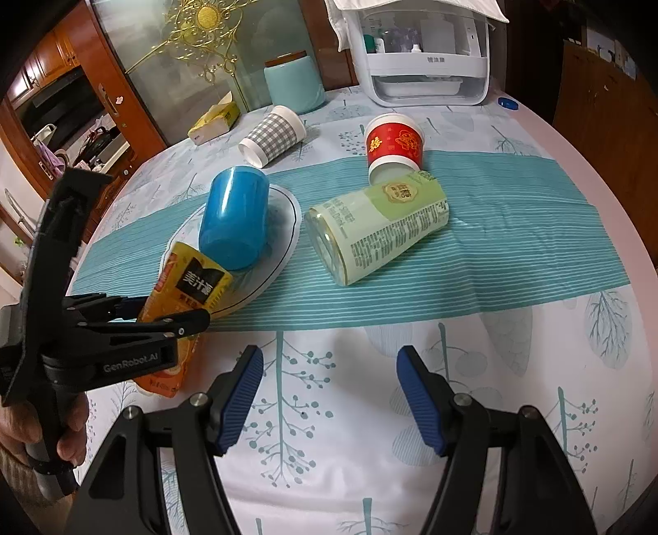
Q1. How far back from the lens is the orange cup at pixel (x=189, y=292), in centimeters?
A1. 17.7 cm from the camera.

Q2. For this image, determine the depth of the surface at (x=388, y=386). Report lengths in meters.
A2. Maybe 0.163 m.

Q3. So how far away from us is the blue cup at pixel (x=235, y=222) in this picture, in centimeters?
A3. It's 20.8 cm away.

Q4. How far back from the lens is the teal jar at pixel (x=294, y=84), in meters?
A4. Estimated at 0.370 m.

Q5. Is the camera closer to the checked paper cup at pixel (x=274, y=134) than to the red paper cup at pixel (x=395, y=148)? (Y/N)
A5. N

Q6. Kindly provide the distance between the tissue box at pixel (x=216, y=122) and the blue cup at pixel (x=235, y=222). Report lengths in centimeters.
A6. I'd say 43.1 cm.

